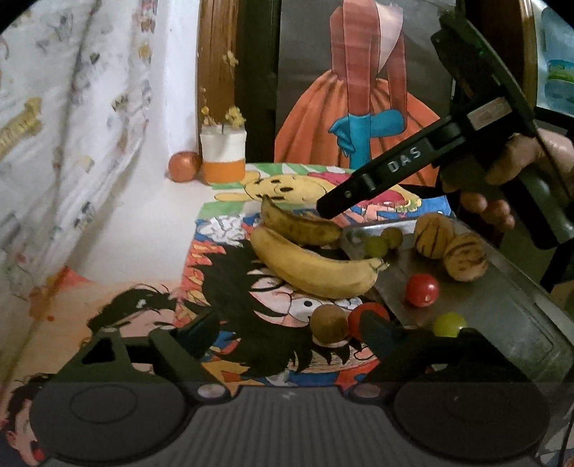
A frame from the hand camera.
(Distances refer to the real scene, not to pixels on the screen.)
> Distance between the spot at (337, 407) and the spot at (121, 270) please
256 mm
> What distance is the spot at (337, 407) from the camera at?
53 mm
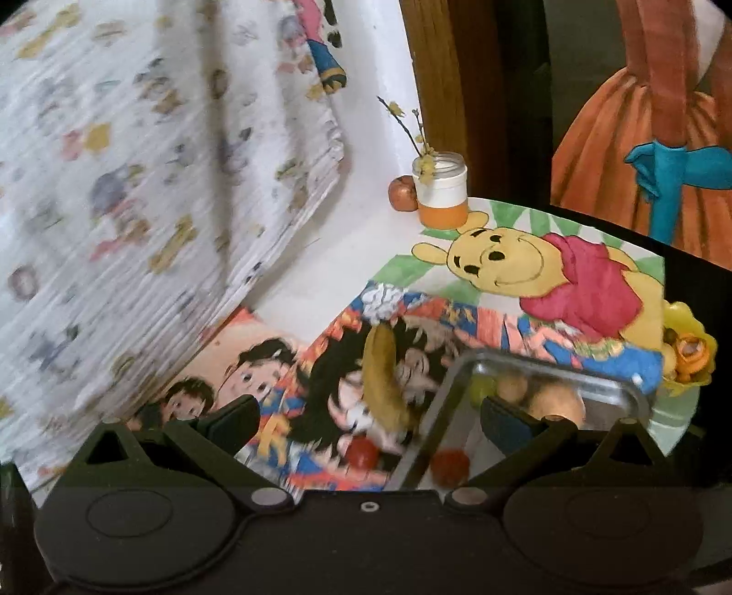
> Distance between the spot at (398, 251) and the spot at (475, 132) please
253 mm
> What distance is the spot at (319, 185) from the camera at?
451 mm
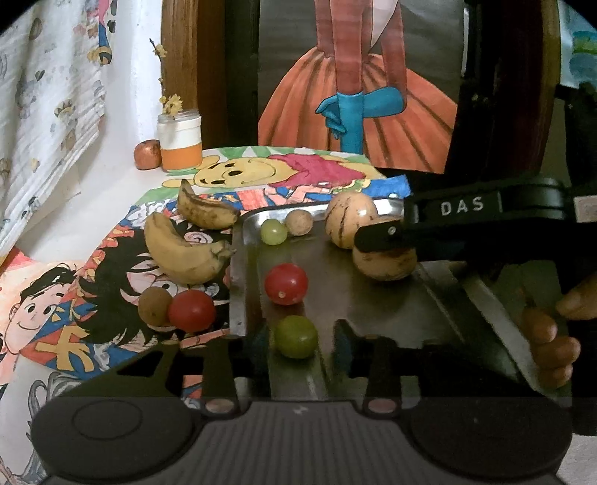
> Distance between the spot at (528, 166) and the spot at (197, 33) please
858 mm
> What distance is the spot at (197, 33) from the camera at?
387 mm
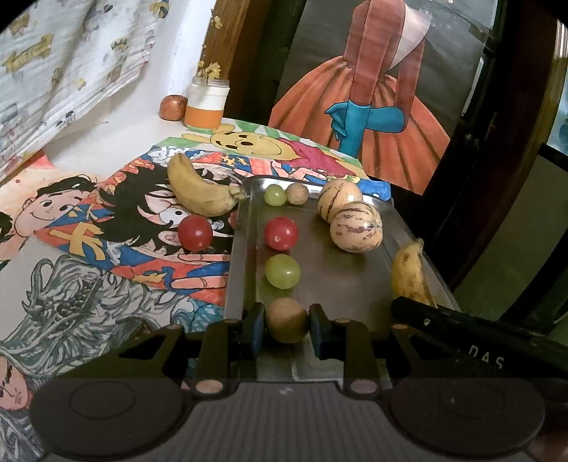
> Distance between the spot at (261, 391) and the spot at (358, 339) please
44 mm
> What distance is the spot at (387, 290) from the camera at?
229 mm
